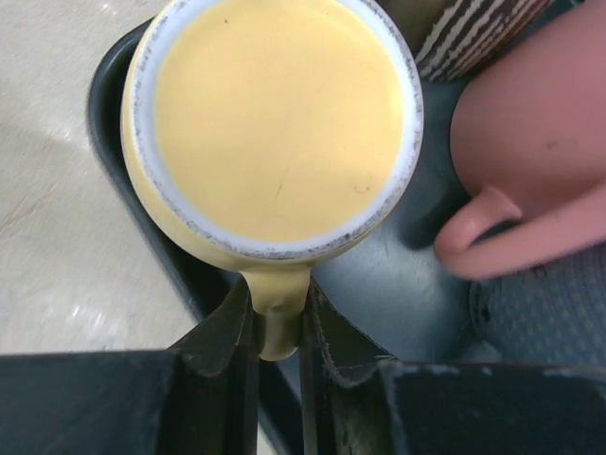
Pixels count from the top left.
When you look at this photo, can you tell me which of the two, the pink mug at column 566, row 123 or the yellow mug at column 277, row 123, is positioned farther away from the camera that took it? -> the pink mug
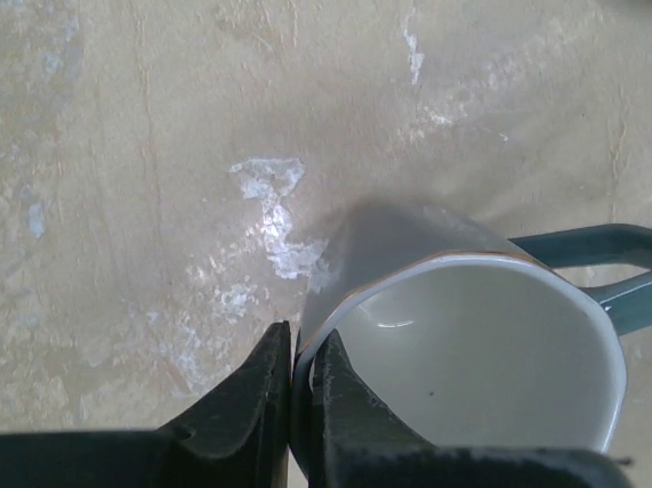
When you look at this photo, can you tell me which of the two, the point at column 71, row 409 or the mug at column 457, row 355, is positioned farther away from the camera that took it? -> the point at column 71, row 409
